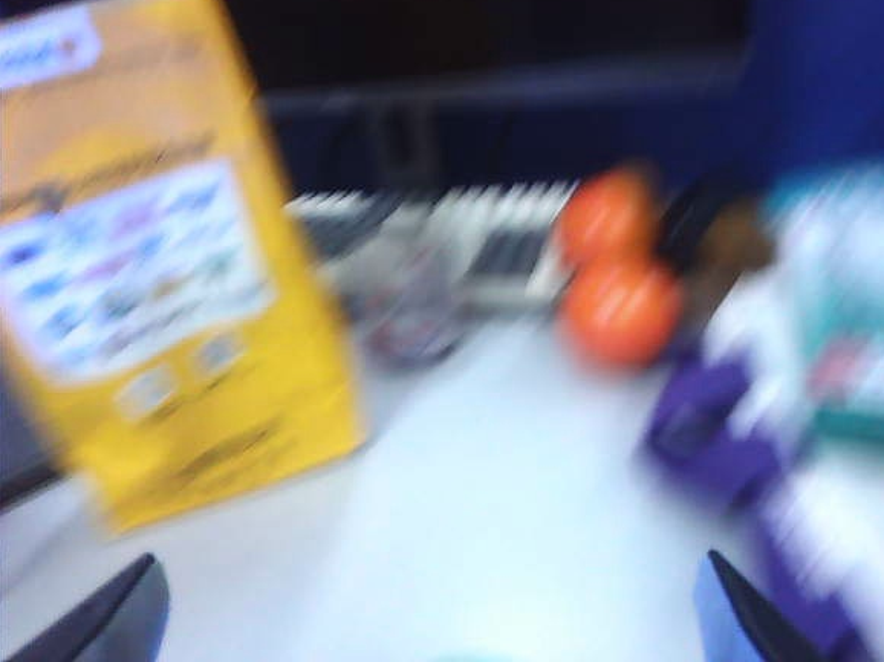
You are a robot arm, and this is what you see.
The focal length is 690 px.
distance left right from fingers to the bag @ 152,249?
Left by 16.7 centimetres.
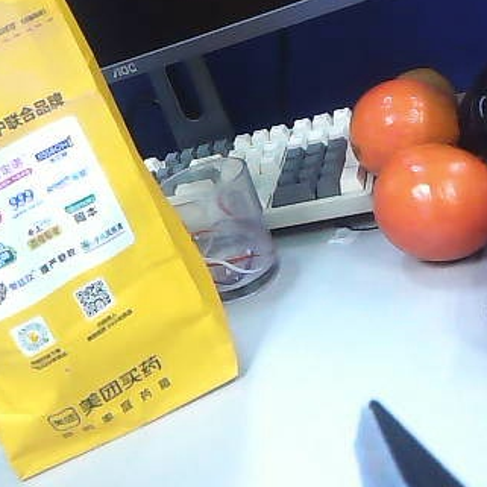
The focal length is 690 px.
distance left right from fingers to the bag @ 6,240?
Left by 8.0 centimetres.
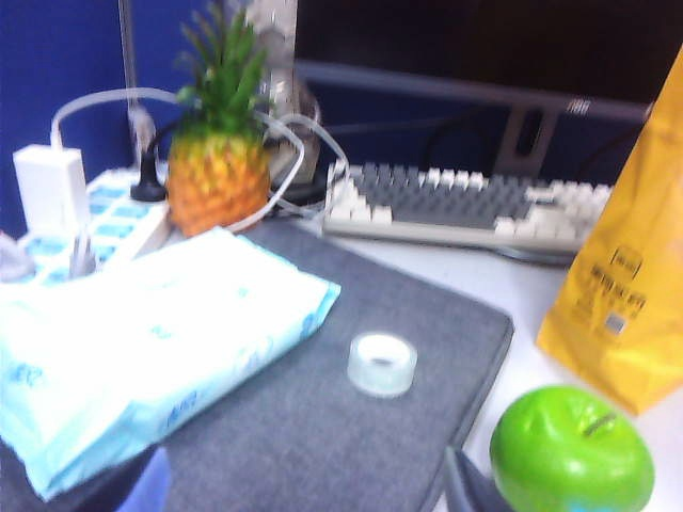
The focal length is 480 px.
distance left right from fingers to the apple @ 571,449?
Right by 11.7 centimetres.
